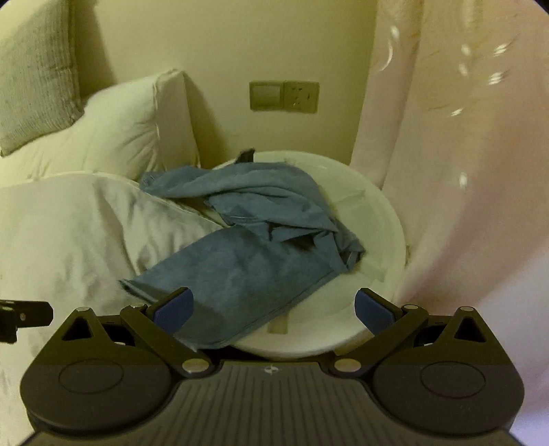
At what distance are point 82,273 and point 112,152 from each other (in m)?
0.283

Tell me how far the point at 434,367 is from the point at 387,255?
0.476 meters

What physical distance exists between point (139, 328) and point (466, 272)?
0.404m

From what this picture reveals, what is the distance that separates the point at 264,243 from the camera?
485mm

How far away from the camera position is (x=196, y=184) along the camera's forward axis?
440 millimetres

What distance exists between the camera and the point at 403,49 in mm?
332

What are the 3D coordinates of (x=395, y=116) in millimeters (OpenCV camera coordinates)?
(255, -247, 447)

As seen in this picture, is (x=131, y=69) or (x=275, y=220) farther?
(x=131, y=69)

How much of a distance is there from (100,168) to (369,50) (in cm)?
71.4

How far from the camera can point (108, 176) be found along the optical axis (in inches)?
19.56

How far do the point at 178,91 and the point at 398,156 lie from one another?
0.541 m

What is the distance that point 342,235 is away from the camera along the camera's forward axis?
42.6 centimetres

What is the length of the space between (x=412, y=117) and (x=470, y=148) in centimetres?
22.0

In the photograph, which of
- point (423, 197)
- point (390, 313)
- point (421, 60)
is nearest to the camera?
point (390, 313)

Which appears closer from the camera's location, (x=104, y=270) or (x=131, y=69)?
(x=104, y=270)

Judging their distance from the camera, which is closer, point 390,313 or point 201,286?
point 390,313

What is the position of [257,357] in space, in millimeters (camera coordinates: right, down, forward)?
(-23, 195, 389)

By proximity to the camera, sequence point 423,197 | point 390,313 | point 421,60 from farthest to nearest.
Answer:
point 423,197 → point 421,60 → point 390,313

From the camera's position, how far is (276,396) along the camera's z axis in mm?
48

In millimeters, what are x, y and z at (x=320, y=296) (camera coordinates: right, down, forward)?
(86, 102, 436)

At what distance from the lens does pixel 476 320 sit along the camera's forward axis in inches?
2.65

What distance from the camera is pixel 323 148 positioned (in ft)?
2.472

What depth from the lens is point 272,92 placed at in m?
0.613
